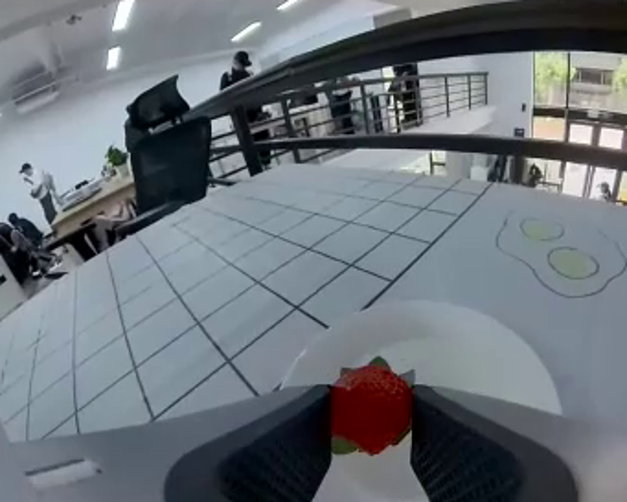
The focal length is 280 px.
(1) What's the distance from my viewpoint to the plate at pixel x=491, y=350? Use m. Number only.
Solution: 0.134
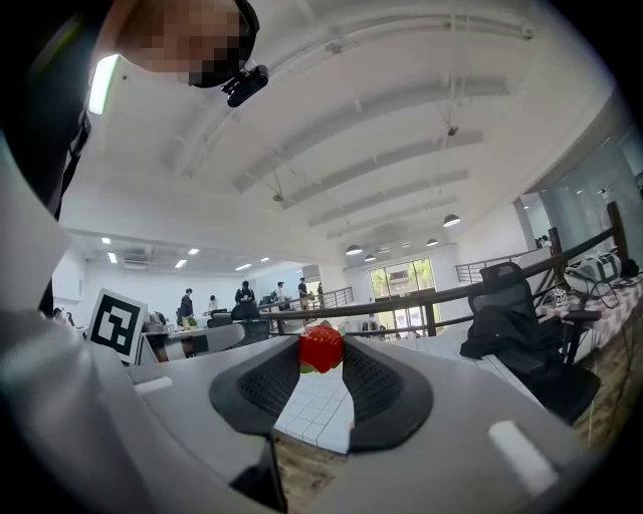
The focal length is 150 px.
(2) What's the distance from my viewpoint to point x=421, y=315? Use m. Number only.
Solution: 5.789
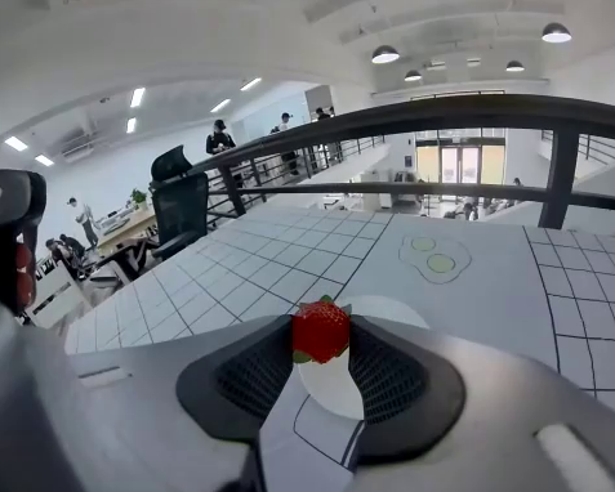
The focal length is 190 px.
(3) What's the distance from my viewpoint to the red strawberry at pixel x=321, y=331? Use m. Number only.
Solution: 0.099
